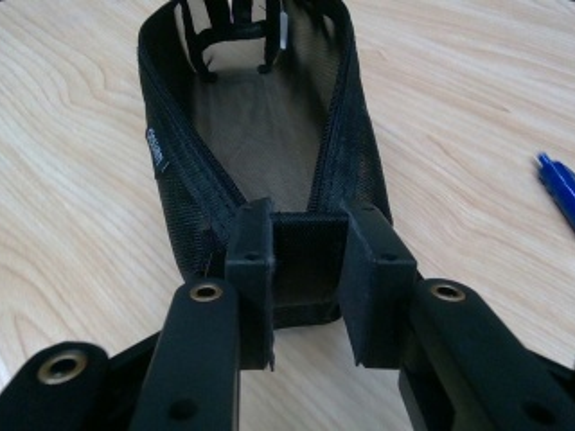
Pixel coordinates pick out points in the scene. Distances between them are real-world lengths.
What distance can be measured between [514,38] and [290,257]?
0.323m

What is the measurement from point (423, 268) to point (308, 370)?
72mm

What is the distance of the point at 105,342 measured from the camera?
0.156 metres

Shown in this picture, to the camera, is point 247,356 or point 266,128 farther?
point 266,128

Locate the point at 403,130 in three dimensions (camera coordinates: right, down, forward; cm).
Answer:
(7.1, -5.2, 24.4)

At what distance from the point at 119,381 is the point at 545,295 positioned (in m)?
0.181

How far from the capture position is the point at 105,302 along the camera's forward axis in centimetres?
16.7

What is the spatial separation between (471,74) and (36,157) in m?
0.293

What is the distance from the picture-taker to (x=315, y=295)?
102mm

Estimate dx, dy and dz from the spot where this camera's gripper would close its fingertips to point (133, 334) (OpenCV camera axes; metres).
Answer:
(-0.066, 0.043, 0.046)

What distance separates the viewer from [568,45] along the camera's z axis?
310 millimetres

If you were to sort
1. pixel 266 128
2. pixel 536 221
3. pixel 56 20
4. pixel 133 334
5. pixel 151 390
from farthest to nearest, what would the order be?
pixel 56 20 > pixel 266 128 > pixel 536 221 > pixel 133 334 > pixel 151 390

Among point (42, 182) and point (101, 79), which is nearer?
point (42, 182)

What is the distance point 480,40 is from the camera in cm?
31.4

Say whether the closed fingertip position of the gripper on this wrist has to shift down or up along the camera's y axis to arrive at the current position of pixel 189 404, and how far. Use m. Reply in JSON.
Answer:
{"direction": "down", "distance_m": 0.018}

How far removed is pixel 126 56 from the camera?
29.1cm

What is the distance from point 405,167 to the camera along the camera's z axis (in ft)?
0.733

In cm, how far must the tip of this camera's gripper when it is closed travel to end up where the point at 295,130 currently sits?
13.0

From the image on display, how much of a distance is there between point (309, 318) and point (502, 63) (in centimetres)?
25.5

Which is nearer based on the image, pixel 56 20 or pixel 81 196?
pixel 81 196

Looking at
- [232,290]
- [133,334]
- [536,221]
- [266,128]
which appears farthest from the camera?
[266,128]

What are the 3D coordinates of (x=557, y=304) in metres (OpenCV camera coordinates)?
(0.116, 0.038, 0.174)

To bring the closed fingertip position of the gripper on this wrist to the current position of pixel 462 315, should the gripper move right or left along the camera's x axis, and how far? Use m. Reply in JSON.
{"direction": "right", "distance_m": 0.027}

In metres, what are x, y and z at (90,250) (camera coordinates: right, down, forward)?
(-0.095, 0.017, 0.183)

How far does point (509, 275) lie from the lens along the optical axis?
0.598 ft

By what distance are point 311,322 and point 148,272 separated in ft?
0.259

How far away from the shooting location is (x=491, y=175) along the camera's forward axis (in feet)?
0.728
